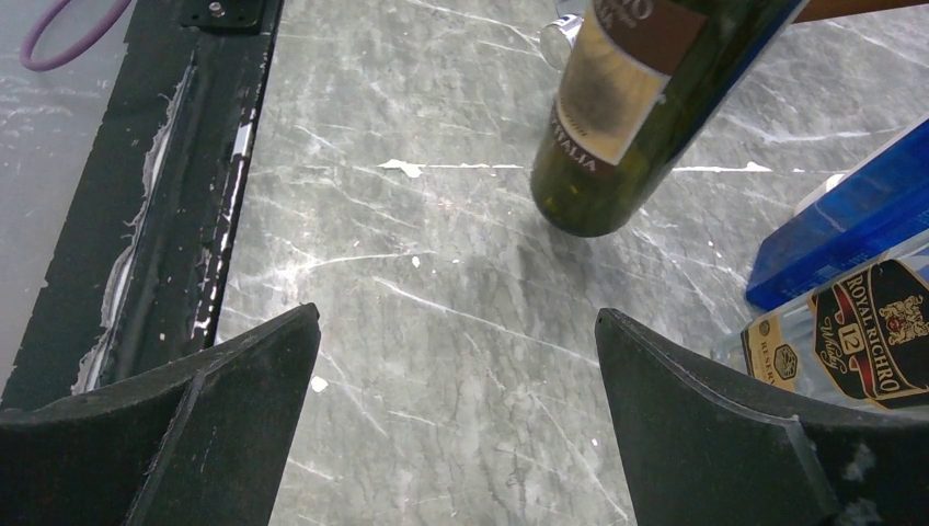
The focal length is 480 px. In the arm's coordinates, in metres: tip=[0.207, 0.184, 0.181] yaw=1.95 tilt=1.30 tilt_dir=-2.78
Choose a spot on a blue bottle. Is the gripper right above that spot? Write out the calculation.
Blue bottle: pixel (869, 214)
Where the gripper would land: (449, 402)
Offset right in the picture: about 0.217 m
Offset up in the picture: about 0.082 m
Picture right, in the arm's axes = (cos(yaw), sin(yaw)) = (cos(1.95), sin(1.95)) = (-0.370, 0.929)
Picture up, in the arm's axes = (-sin(yaw), cos(yaw)) = (-0.929, -0.370)
Move = offset right * picture right + offset up * picture up = 0.217 * (-0.370, 0.929) + 0.082 * (-0.929, -0.370) = (-0.156, 0.171) m
New position = tip + move = (0.207, 0.184) + (-0.156, 0.171) = (0.051, 0.355) m
Distance to move = sqrt((-0.156)^2 + 0.171^2) = 0.231 m
Lined up (within 0.02 m)? 0.231 >= 0.02, so no
